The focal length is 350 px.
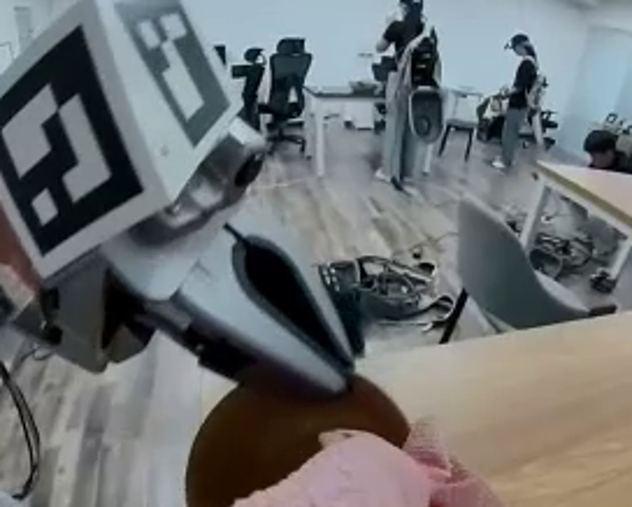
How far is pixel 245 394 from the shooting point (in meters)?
0.181

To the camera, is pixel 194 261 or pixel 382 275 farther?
pixel 382 275

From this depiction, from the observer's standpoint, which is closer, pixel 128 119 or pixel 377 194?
pixel 128 119

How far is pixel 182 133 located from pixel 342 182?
346.0cm

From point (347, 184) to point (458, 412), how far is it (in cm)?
321.9

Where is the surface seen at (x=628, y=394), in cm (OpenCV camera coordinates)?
(41.6, 16.8, 32.4)

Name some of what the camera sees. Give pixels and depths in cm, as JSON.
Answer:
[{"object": "bowl", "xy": [252, 440], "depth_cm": 17.9}]

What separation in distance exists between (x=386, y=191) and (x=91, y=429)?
2.844 m

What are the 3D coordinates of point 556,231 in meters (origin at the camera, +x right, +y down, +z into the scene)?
(1.832, -0.270, 2.381)

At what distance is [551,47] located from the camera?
4.553m

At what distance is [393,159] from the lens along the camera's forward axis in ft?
11.064

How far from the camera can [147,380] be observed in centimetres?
148.2

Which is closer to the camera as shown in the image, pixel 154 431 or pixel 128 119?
pixel 128 119

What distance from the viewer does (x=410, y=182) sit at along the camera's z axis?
349.1cm

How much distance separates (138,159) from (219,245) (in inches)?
2.66

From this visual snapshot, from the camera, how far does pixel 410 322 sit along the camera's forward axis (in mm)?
1686

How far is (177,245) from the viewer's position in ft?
0.449

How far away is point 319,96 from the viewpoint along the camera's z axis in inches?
134.44
